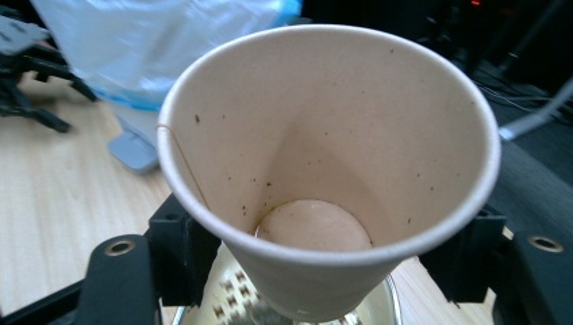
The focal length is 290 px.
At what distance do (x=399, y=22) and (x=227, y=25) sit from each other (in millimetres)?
1648

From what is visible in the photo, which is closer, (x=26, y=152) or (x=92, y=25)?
(x=92, y=25)

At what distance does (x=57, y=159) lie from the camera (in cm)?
39.1

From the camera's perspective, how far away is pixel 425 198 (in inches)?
3.33

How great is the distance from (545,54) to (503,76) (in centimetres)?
22.0

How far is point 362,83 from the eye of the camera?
0.094 m

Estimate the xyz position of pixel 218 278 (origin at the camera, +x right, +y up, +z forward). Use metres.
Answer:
(-0.050, -0.086, 0.218)

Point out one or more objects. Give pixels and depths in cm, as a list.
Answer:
- cup [327,168]: 14.3 cm

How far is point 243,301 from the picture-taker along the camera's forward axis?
216 mm

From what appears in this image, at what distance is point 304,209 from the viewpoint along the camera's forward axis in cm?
16.0

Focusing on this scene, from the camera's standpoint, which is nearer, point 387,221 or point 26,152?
point 387,221

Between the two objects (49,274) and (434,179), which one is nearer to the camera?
(434,179)

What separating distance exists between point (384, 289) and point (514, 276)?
0.542ft

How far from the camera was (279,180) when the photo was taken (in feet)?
0.480

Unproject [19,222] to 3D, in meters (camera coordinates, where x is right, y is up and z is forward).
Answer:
(-0.305, -0.069, 0.334)

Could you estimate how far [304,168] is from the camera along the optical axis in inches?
5.70

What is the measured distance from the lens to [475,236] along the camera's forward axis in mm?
68

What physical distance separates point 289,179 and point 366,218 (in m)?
0.042
